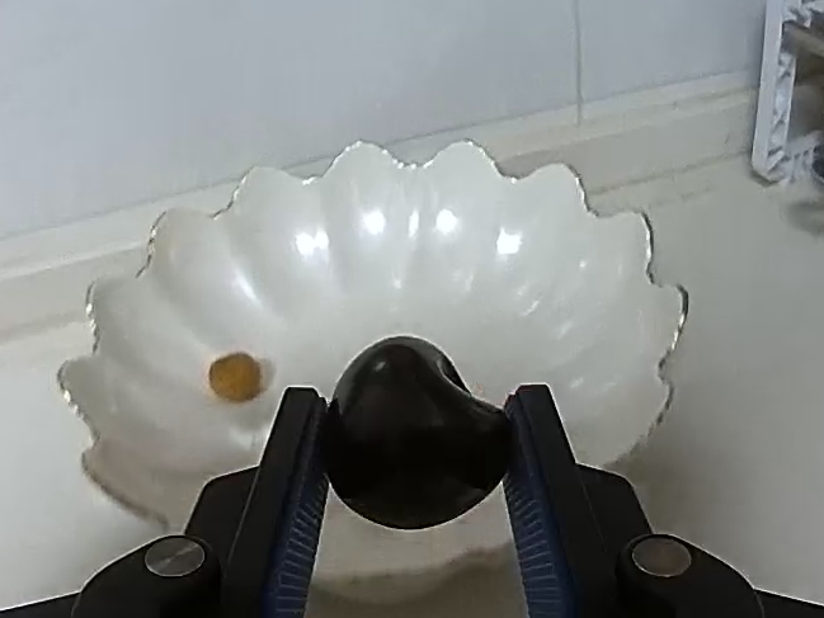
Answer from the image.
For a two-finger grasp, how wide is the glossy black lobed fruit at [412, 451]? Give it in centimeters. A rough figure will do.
3
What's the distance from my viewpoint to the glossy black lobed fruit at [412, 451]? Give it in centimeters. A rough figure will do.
11
